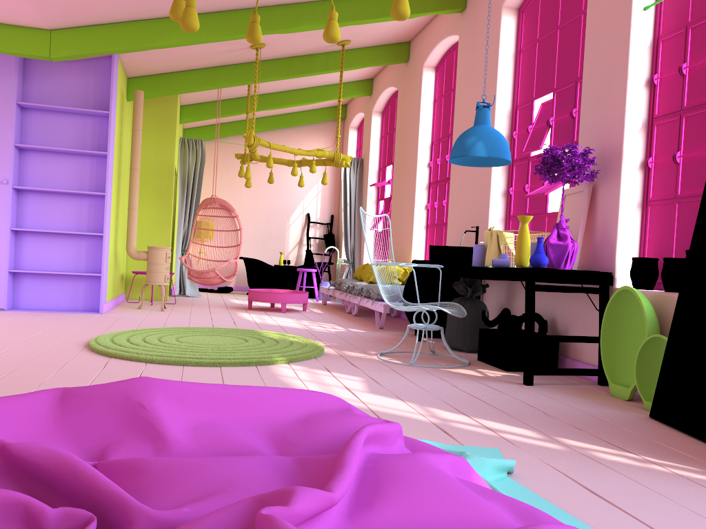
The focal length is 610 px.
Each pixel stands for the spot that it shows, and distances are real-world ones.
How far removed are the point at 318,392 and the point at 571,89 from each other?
471 cm

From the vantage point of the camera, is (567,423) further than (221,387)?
Yes

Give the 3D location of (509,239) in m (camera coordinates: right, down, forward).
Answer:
(1.42, -0.29, 5.53)

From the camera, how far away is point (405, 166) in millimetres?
9091

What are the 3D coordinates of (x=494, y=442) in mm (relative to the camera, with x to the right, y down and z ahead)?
(647, 782, 2794)

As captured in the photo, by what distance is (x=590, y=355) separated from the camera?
4.63 m

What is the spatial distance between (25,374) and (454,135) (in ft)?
17.7

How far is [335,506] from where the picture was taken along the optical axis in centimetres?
101

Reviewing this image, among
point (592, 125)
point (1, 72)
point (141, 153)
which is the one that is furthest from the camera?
point (141, 153)

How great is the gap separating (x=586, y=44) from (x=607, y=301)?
6.85ft

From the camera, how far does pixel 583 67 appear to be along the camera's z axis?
16.1 ft

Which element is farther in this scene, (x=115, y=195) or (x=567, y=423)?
(x=115, y=195)

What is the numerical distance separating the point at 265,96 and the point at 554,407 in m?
8.51

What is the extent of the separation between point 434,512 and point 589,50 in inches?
185

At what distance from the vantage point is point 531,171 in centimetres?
602

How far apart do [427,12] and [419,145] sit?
1963 millimetres

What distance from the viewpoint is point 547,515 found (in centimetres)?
129

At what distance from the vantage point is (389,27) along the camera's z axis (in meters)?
8.31

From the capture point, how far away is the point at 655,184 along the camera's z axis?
436 centimetres

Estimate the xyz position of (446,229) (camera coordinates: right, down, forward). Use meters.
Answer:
(1.23, -0.56, 8.03)

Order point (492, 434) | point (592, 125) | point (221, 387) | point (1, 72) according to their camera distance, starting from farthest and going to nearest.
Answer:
1. point (1, 72)
2. point (592, 125)
3. point (492, 434)
4. point (221, 387)

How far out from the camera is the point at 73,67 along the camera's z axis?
282 inches

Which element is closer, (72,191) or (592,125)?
(592,125)
